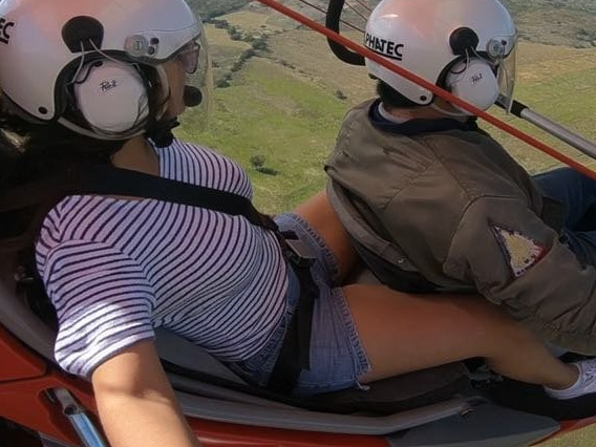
Q: Range to the pilot in khaki jacket at column 492, row 200?
A. 4.7 feet
B. 7.3 feet
A: A
Q: Would a 0.69 feet slot accommodate the headset ear cup at column 112, row 97 widthwise?
A. Yes
B. No
A: A
